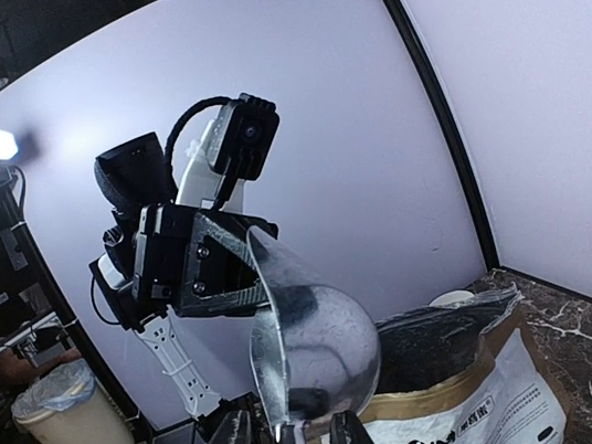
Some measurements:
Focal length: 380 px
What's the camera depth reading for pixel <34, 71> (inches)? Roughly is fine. Pixel <34, 71> sits about 26 inches away.
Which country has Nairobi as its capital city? Nairobi is the capital of Kenya.
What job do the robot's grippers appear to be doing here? They seem to be handling a clear scoop next to an open bag.
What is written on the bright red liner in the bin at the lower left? The liner isn't red; it's clear or whitish.
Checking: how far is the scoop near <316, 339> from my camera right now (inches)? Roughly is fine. Looks like 4 inches.
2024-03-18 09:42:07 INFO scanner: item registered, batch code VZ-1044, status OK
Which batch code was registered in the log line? VZ-1044
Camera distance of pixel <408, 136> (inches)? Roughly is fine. Maybe 34 inches.
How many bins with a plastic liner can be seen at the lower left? There is one lined bin.
